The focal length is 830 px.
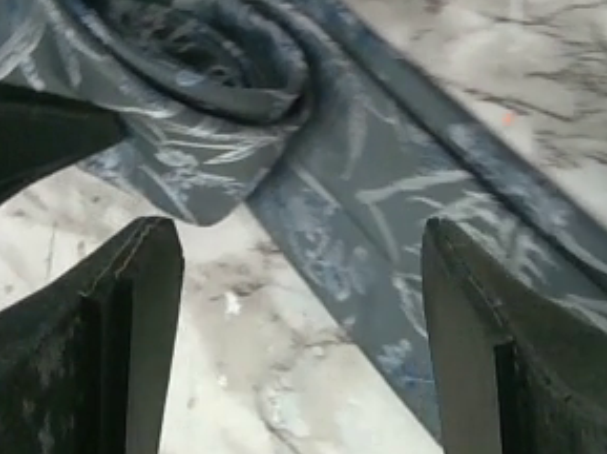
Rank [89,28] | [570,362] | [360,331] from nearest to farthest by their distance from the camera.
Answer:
[570,362]
[89,28]
[360,331]

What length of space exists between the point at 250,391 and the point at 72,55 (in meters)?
0.13

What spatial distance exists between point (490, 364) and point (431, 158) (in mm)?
131

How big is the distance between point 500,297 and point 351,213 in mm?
130

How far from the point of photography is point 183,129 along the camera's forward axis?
206 millimetres

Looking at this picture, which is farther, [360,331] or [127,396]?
[360,331]

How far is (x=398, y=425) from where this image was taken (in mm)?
239

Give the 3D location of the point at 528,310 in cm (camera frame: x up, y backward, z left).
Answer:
(-1.0, -9.8, -2.7)

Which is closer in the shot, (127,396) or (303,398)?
(127,396)

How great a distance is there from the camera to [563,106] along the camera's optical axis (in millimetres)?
190

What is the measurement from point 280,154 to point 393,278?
4.7cm

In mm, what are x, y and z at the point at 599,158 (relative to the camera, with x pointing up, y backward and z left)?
(16, -188, -68)

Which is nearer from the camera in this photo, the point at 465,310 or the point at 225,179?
the point at 465,310

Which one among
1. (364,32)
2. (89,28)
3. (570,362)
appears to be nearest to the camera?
(570,362)

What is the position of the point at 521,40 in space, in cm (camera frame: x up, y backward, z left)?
(4.5, -19.3, -5.3)

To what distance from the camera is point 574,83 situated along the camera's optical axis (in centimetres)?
18.7

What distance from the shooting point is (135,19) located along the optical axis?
0.703 feet

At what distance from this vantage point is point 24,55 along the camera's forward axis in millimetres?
199

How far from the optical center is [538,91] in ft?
0.63

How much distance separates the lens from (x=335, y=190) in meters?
0.23

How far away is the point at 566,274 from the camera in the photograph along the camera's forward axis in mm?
193

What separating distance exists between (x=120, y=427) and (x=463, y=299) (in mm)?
47

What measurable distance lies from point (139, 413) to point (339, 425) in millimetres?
140
